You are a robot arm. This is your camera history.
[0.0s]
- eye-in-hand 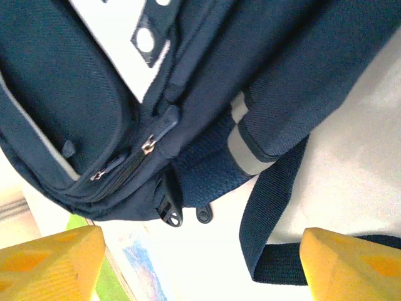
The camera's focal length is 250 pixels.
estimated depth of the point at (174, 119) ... 6.1 inches
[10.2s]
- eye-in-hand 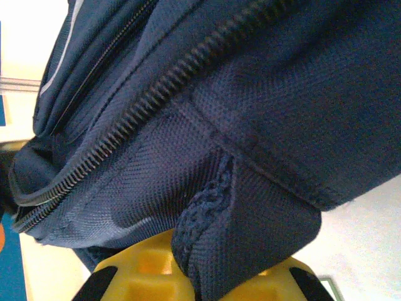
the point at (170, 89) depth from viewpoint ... 2.6 inches
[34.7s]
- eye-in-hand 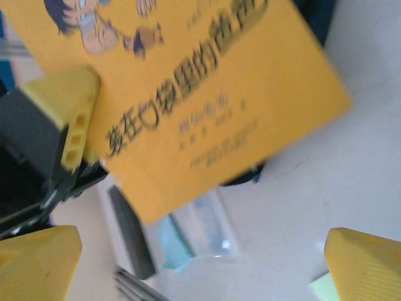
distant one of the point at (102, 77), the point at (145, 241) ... the point at (145, 241)
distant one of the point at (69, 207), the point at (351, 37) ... the point at (69, 207)
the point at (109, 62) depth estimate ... 5.8 inches
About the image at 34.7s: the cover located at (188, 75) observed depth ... 5.2 inches
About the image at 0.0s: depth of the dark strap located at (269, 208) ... 5.7 inches
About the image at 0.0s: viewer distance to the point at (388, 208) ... 4.8 inches
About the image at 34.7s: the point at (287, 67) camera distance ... 4.6 inches
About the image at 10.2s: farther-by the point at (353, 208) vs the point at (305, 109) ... 3.5 inches
